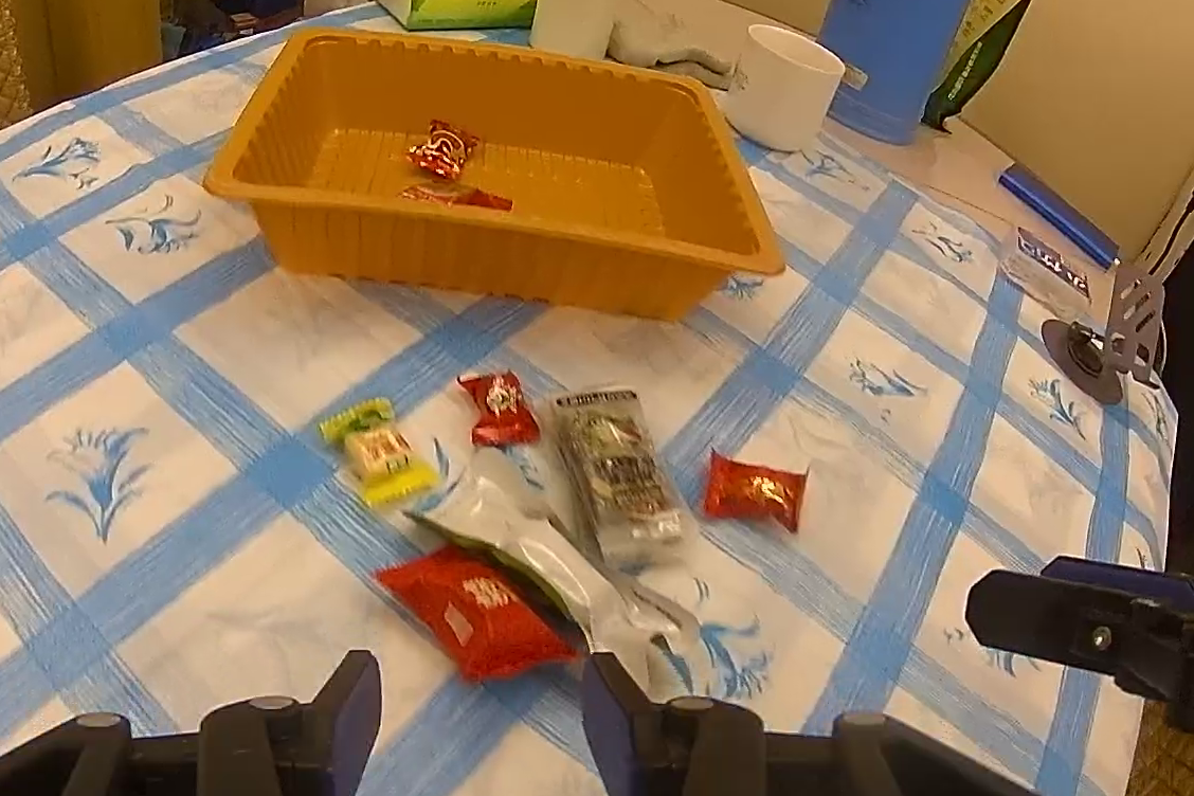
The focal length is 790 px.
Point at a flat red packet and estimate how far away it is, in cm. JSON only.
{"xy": [476, 612], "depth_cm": 26.0}
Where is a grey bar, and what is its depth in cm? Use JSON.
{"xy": [616, 474], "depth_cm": 31.5}
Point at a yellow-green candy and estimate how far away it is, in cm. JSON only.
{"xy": [378, 455], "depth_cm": 31.6}
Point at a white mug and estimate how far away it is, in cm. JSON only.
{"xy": [789, 85], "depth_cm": 51.7}
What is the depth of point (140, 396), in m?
0.331
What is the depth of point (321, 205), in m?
0.329
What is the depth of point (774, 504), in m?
0.325
